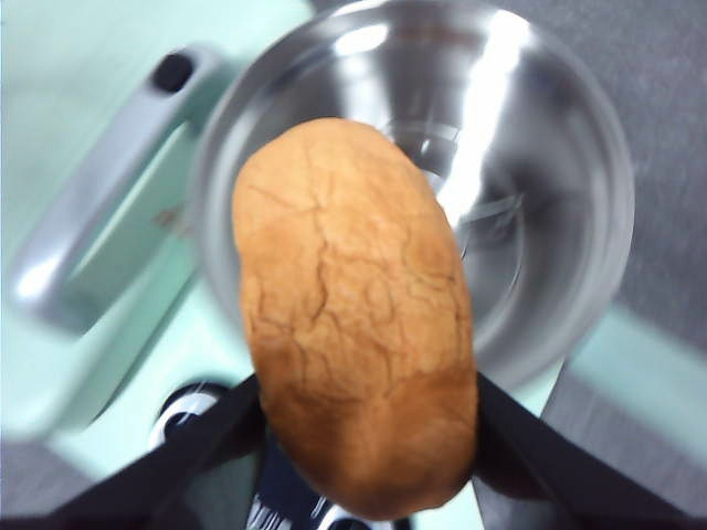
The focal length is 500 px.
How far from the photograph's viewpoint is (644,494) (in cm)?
7.1

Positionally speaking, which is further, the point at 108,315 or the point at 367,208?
the point at 108,315

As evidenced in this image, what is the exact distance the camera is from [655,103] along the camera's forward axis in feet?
1.087

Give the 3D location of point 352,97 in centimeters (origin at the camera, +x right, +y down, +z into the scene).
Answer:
(-0.4, -6.9, 20.8)

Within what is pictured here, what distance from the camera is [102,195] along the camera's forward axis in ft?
0.650

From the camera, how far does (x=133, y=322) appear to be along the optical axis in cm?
23.4

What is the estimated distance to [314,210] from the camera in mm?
103

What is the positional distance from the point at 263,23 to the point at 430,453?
0.759 feet

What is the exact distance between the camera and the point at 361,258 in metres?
0.099

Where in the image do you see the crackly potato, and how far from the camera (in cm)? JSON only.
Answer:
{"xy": [359, 321], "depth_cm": 9.4}

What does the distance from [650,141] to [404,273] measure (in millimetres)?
299

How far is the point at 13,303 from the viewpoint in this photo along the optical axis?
199mm

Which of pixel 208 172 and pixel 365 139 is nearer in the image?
pixel 365 139

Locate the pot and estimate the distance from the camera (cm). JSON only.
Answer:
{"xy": [531, 220], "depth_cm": 20.6}

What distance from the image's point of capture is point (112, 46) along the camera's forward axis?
0.258 meters

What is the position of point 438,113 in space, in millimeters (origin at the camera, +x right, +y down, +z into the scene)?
(32, -64, 213)

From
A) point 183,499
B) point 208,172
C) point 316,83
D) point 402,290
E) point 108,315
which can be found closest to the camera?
point 183,499

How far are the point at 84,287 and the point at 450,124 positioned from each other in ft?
0.577

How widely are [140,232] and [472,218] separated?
151 millimetres
